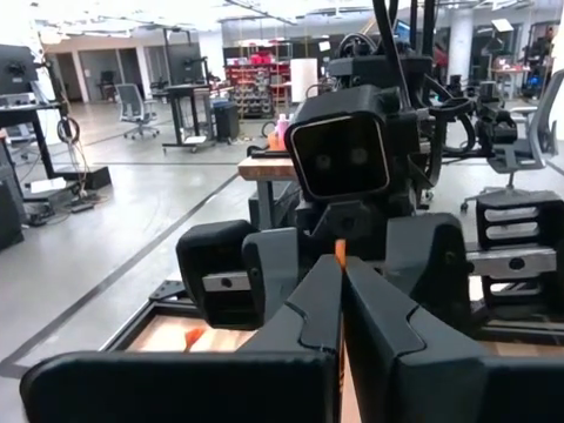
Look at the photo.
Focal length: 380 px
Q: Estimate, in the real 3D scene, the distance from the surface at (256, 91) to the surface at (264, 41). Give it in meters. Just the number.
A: 0.64
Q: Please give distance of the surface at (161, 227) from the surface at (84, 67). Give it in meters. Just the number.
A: 3.37
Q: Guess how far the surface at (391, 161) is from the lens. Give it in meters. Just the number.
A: 0.18
